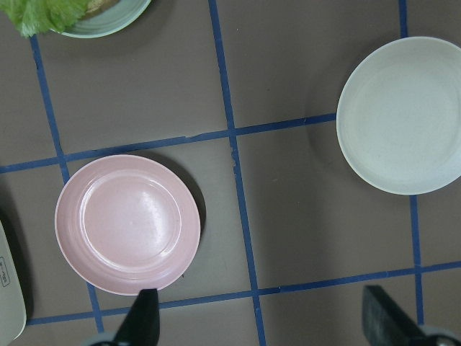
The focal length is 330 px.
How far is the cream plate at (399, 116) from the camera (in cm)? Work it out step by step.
Actual size ~ 20.1 cm
Opposite edges: (398, 40), (398, 194)
Apparent size = 194 - 40 = 154 px
Distance from the camera = focal length * actual size / apparent size = 330 * 20.1 / 154 = 43.1 cm
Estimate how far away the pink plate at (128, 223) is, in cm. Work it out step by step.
Actual size ~ 21.0 cm
Opposite edges: (57, 240), (197, 209)
Apparent size = sqrt((197 - 57)**2 + (240 - 209)**2) = 143 px
Distance from the camera = focal length * actual size / apparent size = 330 * 21.0 / 143 = 48.5 cm
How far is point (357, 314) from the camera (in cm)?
50.6
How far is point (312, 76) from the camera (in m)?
0.453
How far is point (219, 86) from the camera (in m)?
0.457
